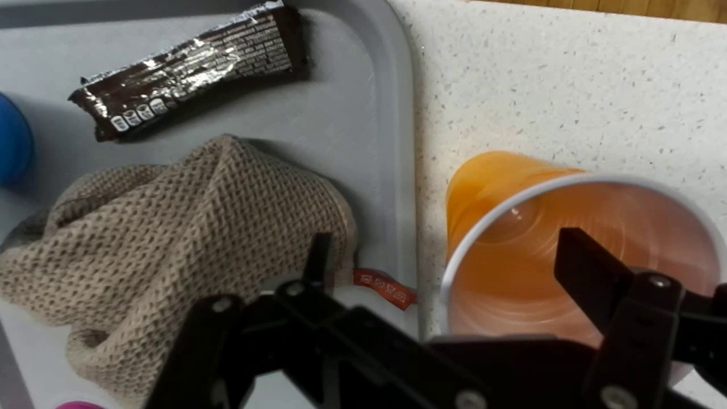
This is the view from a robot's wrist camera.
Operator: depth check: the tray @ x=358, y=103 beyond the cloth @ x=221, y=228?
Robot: Yes
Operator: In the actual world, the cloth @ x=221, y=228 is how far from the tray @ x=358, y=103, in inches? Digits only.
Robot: 4.0
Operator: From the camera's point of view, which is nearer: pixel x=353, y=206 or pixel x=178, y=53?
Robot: pixel x=178, y=53
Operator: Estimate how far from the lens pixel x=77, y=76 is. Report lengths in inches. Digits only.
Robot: 9.1
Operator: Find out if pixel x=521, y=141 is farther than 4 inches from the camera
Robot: Yes
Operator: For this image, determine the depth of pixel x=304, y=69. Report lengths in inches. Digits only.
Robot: 8.9
